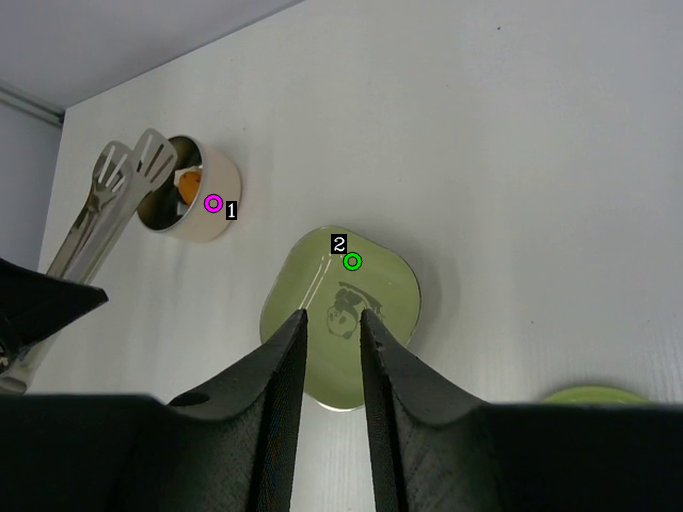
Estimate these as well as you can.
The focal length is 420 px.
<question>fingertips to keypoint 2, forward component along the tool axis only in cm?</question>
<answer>17.2</answer>
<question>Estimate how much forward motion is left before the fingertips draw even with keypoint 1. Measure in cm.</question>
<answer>26.1</answer>
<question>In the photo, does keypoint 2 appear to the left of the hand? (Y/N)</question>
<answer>N</answer>
